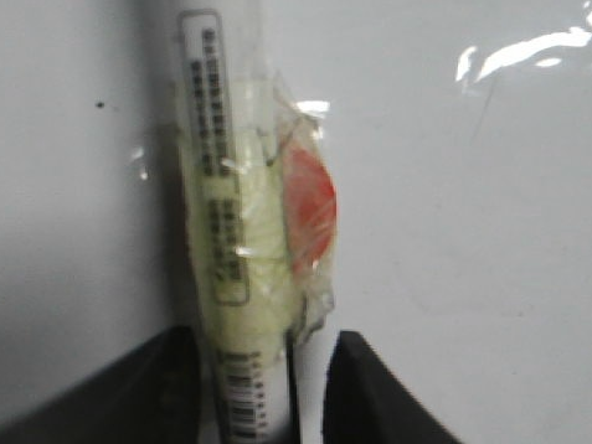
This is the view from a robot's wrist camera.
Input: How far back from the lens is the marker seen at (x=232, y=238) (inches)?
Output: Approximately 3.8 in.
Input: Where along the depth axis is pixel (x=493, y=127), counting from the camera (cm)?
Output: About 12.6 cm.
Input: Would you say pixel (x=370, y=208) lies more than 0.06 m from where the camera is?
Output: yes
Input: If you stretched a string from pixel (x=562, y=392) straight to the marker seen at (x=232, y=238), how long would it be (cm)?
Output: Approximately 10.7 cm.
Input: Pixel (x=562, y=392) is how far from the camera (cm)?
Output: Depth: 15.9 cm.
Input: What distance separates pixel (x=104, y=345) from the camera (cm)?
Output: Roughly 10.4 cm from the viewpoint.
